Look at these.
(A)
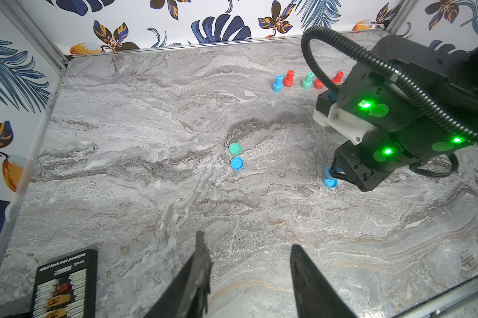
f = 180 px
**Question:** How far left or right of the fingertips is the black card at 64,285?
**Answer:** left 10.1 in

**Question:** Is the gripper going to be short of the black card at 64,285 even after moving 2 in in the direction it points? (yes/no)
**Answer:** yes

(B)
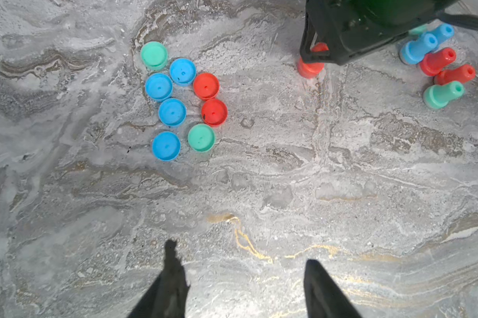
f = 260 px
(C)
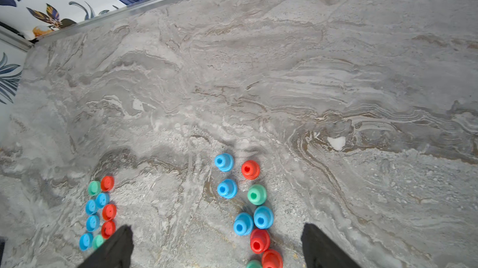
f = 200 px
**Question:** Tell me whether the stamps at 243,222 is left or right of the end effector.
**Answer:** right

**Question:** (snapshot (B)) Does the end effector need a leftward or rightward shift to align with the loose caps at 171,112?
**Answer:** left

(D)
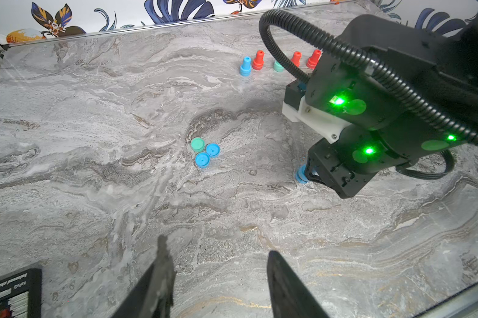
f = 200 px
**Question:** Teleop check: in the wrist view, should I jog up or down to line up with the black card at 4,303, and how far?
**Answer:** down 7.2 in

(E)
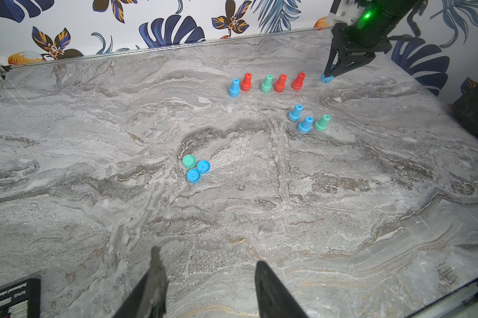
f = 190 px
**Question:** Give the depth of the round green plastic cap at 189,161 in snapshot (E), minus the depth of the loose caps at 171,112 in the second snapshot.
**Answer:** 5.4 in

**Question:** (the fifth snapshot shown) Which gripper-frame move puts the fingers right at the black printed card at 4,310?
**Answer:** left 10.3 in, down 7.2 in, forward 3.1 in

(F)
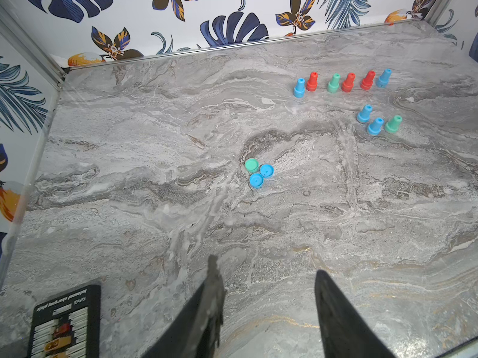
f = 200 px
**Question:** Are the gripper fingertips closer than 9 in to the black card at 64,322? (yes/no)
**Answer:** no

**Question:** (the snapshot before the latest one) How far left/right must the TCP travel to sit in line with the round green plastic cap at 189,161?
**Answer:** left 1.7 in

